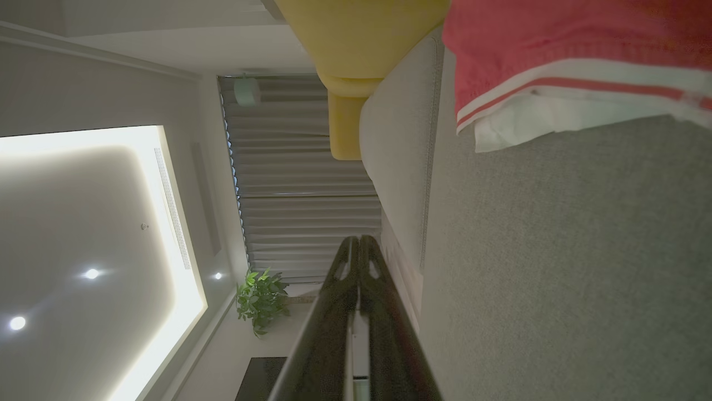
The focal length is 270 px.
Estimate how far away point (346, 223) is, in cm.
400.8
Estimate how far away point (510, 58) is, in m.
0.143
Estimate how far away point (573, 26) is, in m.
0.104
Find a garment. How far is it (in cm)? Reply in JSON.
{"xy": [567, 67], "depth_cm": 10.8}
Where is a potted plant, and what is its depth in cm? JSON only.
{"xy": [262, 301], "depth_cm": 342.9}
